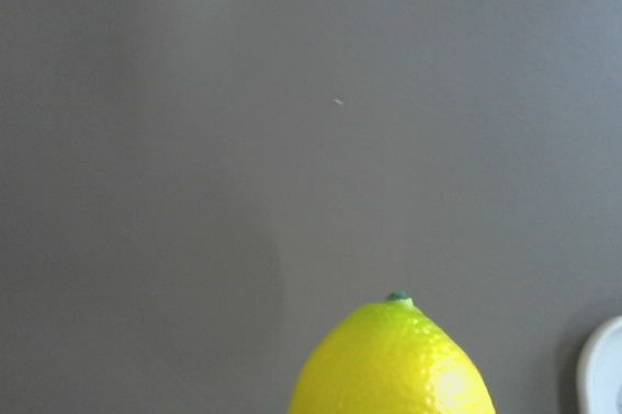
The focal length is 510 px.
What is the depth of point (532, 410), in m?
0.276
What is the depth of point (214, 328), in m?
0.239
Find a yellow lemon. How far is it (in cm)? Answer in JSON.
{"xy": [391, 404], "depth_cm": 12.0}
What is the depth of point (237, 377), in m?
0.240
